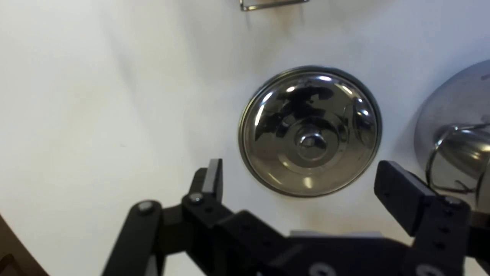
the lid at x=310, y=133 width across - 0.093 metres
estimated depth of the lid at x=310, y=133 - 0.182 metres
